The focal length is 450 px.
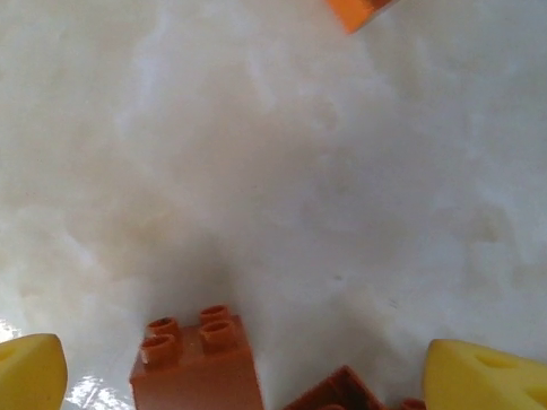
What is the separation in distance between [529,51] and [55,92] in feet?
0.52

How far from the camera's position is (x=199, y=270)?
0.461 feet

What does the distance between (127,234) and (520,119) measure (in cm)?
13.7

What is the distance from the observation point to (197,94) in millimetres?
138

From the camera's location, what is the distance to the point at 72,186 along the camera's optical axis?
13.3cm

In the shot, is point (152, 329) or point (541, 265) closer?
point (152, 329)

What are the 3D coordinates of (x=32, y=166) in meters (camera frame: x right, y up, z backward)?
(-0.074, 0.012, -0.130)

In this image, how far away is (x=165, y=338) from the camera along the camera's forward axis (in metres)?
0.12

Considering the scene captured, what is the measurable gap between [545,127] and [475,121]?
26 millimetres

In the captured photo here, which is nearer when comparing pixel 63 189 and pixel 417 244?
pixel 63 189

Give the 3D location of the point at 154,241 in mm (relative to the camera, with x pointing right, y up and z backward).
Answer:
(-37, -11, -138)

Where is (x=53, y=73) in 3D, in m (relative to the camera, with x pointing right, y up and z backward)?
(-0.067, 0.040, -0.130)

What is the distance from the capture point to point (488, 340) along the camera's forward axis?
6.24 inches

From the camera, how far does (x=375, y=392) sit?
0.15 m

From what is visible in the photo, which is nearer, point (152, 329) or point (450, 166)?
point (152, 329)

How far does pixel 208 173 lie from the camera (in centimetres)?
14.0

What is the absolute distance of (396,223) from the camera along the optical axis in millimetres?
151

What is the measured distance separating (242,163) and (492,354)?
8.6 centimetres

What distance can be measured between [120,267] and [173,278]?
1.7 centimetres

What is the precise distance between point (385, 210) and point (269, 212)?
3.9cm

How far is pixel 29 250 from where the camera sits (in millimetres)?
131
